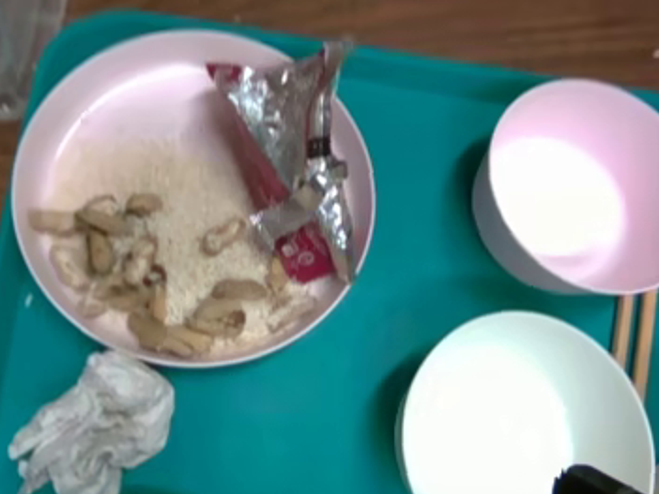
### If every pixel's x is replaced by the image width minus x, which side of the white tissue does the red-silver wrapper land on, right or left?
left

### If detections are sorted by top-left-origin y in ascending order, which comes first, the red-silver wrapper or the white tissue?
the red-silver wrapper

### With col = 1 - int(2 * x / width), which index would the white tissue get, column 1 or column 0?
column 1

